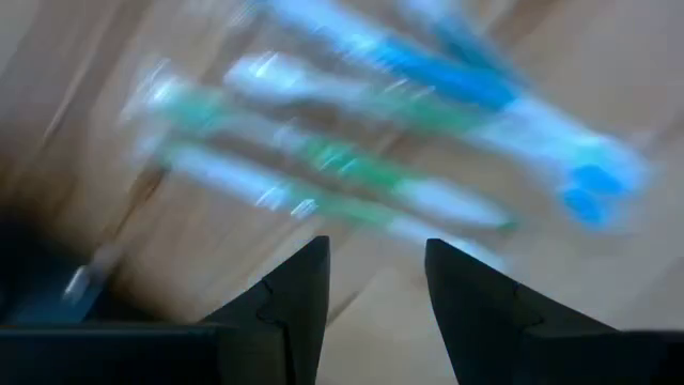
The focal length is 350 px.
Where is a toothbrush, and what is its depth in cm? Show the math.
Position in the image: (271, 191)
Endpoints: (159, 152), (502, 268)
Span in pixels = √((502 - 159)² + (268 - 152)²) = 362 px
True span ≈ 19.3 cm
Distance = focal length × true span / span in pixels = 350 × 19.3 / 362 = 18.7 cm
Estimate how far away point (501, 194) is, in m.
0.183
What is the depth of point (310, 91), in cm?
15.7
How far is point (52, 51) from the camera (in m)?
0.147
